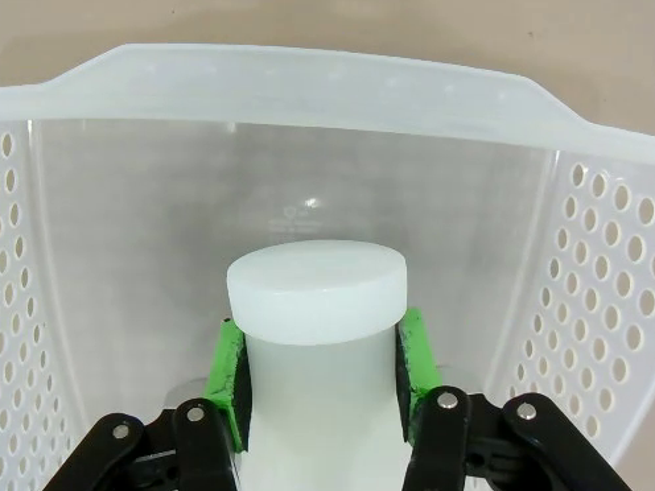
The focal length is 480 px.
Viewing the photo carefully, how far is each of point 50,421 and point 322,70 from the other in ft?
0.568

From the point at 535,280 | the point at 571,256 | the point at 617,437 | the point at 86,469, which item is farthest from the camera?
the point at 535,280

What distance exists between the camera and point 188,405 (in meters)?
0.106

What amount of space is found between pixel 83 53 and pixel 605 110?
186 millimetres

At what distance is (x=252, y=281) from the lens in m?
0.127

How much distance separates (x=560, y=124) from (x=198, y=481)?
98 millimetres

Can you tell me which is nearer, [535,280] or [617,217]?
[617,217]

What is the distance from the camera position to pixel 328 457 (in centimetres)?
13.5

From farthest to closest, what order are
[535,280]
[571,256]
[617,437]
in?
[535,280] > [571,256] > [617,437]

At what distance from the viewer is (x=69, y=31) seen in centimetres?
12.7

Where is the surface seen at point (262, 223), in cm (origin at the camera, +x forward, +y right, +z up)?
(15.9, -2.2, 0.7)

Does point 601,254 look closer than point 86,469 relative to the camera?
No

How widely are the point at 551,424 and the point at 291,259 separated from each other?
81 millimetres

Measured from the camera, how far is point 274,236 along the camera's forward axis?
161mm

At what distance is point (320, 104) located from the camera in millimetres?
77

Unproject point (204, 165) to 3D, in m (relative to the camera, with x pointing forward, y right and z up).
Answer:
(0.149, -0.040, 0.026)

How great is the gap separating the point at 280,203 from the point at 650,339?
126 mm

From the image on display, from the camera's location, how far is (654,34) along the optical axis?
0.476 ft

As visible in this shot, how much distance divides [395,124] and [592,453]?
0.078 m

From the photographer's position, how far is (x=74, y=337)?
16.9 cm

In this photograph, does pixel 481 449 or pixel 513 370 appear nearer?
pixel 481 449

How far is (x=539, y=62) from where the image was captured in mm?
147

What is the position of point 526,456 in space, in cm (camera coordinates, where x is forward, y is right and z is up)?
(9.0, 4.3, -4.5)
